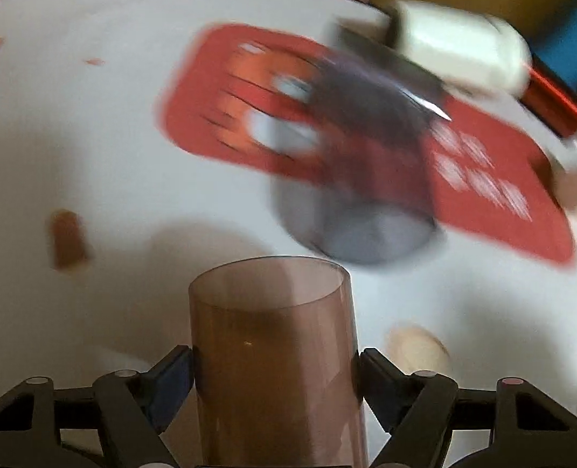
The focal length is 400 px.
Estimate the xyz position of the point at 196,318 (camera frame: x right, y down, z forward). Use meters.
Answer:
(-0.030, 0.028, 0.128)

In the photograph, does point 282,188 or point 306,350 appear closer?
point 306,350

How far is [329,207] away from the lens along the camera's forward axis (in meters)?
0.207

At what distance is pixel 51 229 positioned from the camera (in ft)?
0.617

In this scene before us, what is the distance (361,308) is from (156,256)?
11.3cm

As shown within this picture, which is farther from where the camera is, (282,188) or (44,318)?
(282,188)

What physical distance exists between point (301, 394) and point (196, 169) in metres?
0.159

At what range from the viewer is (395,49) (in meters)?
0.327

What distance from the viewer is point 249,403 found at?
0.113m

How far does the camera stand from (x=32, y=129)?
0.216m

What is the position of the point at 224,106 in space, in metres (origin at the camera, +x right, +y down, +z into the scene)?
(-0.044, -0.089, 0.269)

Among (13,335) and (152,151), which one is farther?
(152,151)

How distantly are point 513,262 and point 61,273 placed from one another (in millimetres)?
301

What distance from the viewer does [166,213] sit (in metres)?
0.212

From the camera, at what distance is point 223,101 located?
0.888ft

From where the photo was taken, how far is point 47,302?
169 mm

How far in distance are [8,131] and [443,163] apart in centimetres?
32.0

